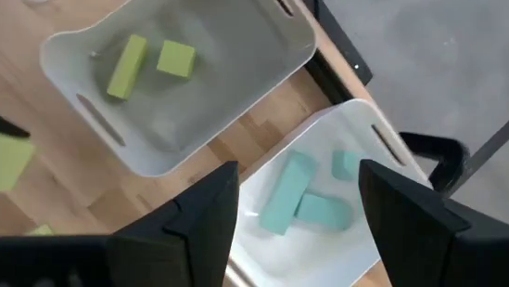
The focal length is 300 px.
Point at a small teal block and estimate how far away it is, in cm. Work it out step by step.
Pixel: (300, 167)
Opposite edges: (269, 231), (306, 155)
Span in pixels = √((306 − 269)² + (231 − 155)²) = 85 px
Physical span ≈ 9.3 cm
Depth = focal length × physical span ÷ span in pixels = 300 × 9.3 ÷ 85 = 32.8 cm
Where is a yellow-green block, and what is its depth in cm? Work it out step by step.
Pixel: (123, 79)
Opposite edges: (117, 96), (140, 36)
Span in pixels = √((140 − 117)² + (96 − 36)²) = 64 px
Physical span ≈ 6.2 cm
Depth = focal length × physical span ÷ span in pixels = 300 × 6.2 ÷ 64 = 29.1 cm
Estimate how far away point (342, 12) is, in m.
1.294
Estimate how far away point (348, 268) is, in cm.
31.2
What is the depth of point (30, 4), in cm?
29.7
